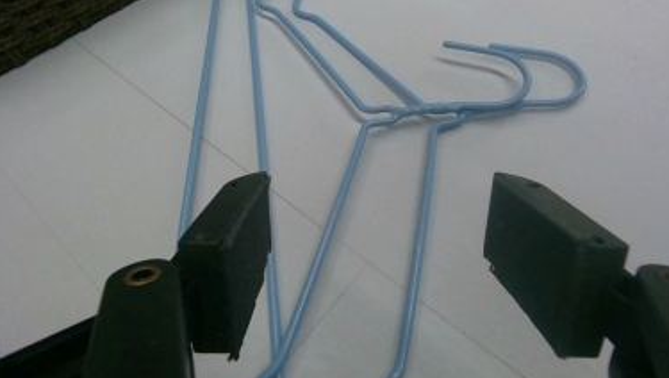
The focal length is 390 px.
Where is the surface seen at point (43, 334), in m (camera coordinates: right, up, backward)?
(-0.132, -0.066, -0.179)

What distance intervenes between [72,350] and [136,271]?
0.01 metres

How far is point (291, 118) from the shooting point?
23.6 centimetres

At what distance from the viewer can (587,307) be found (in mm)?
68

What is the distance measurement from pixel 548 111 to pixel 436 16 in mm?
110

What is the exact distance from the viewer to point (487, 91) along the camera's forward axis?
0.760 feet

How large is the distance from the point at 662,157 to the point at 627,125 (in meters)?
0.03

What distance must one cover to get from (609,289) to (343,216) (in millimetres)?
137

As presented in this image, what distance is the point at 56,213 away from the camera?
215mm

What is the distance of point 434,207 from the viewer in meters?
0.19

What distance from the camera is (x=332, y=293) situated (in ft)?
0.58

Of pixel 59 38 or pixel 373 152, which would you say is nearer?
pixel 373 152

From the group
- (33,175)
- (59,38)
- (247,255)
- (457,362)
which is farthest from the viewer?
(59,38)

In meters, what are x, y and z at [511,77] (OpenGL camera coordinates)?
(0.110, 0.069, -0.236)

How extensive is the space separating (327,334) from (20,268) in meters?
0.16

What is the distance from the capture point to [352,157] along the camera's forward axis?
0.698 feet

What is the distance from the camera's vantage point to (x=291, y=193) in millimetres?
207

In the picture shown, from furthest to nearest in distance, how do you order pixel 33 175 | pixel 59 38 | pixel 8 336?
pixel 59 38 → pixel 33 175 → pixel 8 336

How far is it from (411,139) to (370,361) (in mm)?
118

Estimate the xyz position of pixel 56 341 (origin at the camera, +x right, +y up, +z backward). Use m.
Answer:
(-0.045, -0.025, -0.064)

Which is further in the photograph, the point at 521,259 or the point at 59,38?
the point at 59,38

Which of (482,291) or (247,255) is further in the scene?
(482,291)

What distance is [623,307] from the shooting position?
64 millimetres
